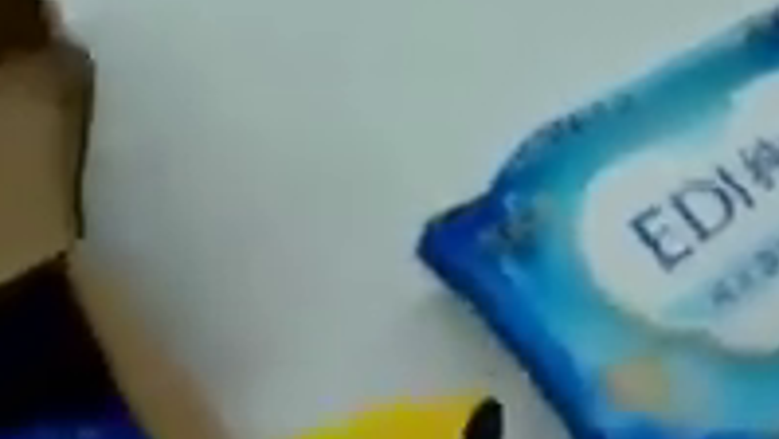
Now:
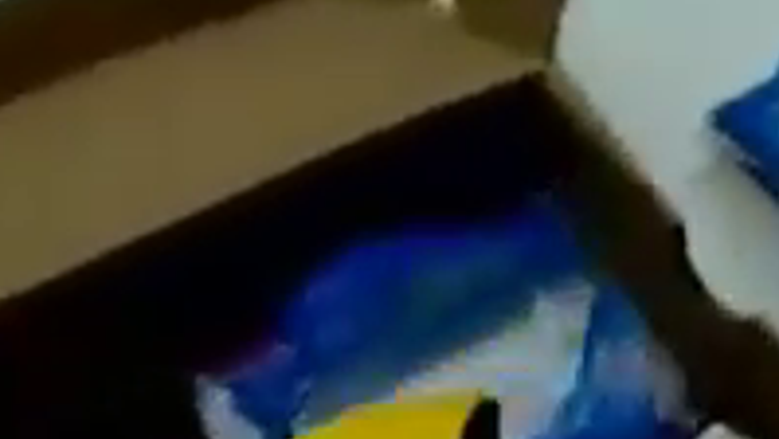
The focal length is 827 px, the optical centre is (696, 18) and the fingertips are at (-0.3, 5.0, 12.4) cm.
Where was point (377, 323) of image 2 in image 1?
out of view
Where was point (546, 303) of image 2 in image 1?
out of view
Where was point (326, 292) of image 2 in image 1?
out of view
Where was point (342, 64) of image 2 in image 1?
out of view
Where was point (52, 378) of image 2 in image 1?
out of view
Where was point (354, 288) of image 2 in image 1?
out of view
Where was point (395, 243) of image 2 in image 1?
out of view
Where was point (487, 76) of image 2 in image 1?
[20, 257]
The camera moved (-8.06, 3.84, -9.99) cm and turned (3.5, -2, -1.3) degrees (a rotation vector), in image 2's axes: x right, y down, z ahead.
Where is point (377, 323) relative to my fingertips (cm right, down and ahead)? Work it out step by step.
Same point in image 1: out of view, so can't triangulate
Estimated depth ≈ 20.0 cm
Right of the camera ≈ -8.6 cm
Down from the camera ≈ 8.2 cm
Offset = (right, down, depth) − fingertips = (-8.6, 8.2, 20.0) − (-0.3, 5.0, 12.4) = (-8.3, 3.2, 7.6) cm
Would the fingertips close on that exact spot? no
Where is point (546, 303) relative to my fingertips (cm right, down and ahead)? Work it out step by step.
Same point in image 1: out of view, so can't triangulate
Estimated depth ≈ 22.1 cm
Right of the camera ≈ -4.2 cm
Down from the camera ≈ 8.0 cm
Offset = (right, down, depth) − fingertips = (-4.2, 8.0, 22.1) − (-0.3, 5.0, 12.4) = (-3.9, 3.0, 9.7) cm
Would the fingertips close on that exact spot? no
